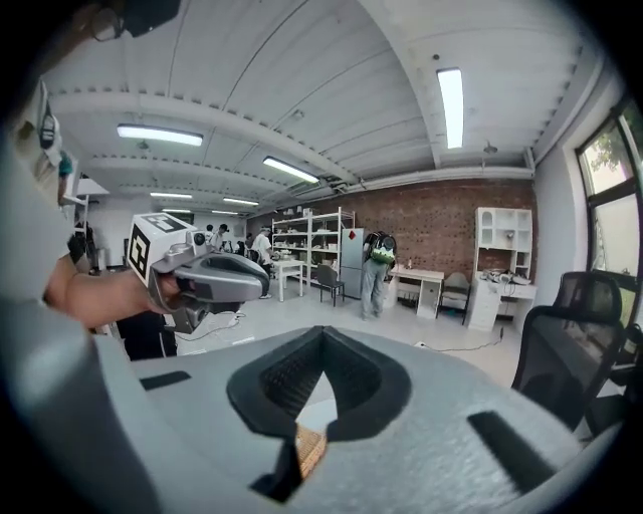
### Is the spot at pixel [371, 283] more in the foreground than the spot at pixel [311, 168]?
yes

### Could you work out the distance between the spot at pixel [408, 199] and the spot at pixel [350, 280], in metres?
2.14m

### From where the camera stands, is the spot at pixel [351, 153] or the spot at pixel [306, 218] closer?
the spot at pixel [351, 153]

